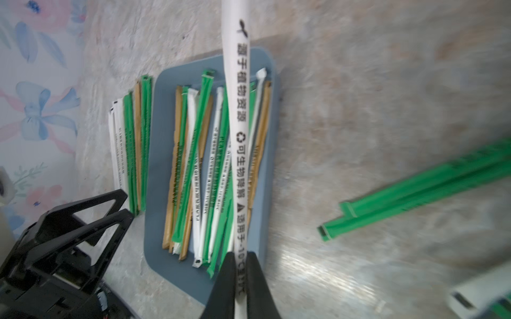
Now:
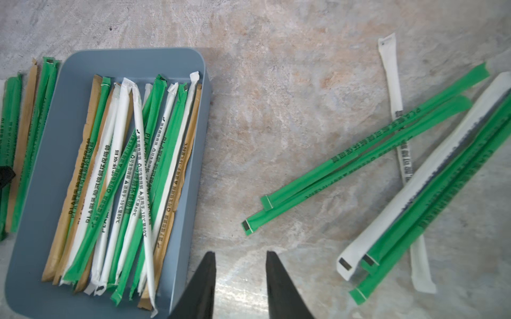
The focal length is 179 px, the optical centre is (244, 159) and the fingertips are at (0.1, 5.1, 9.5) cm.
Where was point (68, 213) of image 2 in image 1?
[172, 202]
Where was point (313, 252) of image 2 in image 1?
[410, 273]
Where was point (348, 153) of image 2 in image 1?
[483, 156]
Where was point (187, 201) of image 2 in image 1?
[263, 201]
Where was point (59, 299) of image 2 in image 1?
[173, 264]
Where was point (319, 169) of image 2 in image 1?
[427, 175]
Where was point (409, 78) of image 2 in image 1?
out of view
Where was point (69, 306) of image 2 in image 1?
[180, 271]
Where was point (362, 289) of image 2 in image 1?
out of view
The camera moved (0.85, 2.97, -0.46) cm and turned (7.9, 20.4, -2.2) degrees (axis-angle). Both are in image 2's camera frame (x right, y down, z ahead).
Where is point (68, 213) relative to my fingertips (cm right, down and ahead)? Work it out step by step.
In image 1: (172, 202)
Lens distortion: small
Corrected for the turn = (172, 202) rotated by (-7.9, -20.4, 2.2) degrees = (71, 240)
Shift in y = 240 - 213 = 27 px
Pixels from centre = 240 - 159 = 81 px
Depth = (focal length × move down - pixels from centre × move ahead) / shift = (179 × 2.97 - 81 × (-0.46)) / 27 = (531.63 - (-37.26)) / 27 = 568.89 / 27 = 21.1 cm
Right of the camera ≈ -20.8 cm
Down from the camera ≈ 6.0 cm
Offset = (right, down, depth) - fingertips = (-20.8, 6.0, 21.1) - (0.1, 5.1, 9.5) = (-20.9, 0.9, 11.6) cm
Would the fingertips close on that exact spot? no
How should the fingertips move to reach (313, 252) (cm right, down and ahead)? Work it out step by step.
In image 1: (410, 273)
Lens distortion: small
Corrected for the turn = (410, 273) rotated by (-7.9, -20.4, 2.2) degrees = (323, 285)
Shift in y = 285 - 252 = 33 px
Pixels from centre = 285 - 159 = 126 px
Depth = (focal length × move down - pixels from centre × move ahead) / shift = (179 × 2.97 - 126 × (-0.46)) / 33 = (531.63 - (-57.96)) / 33 = 589.59 / 33 = 17.9 cm
Right of the camera ≈ 6.9 cm
Down from the camera ≈ 8.7 cm
Offset = (right, down, depth) - fingertips = (6.9, 8.7, 17.9) - (0.1, 5.1, 9.5) = (6.8, 3.6, 8.4) cm
Would the fingertips close on that exact spot? no
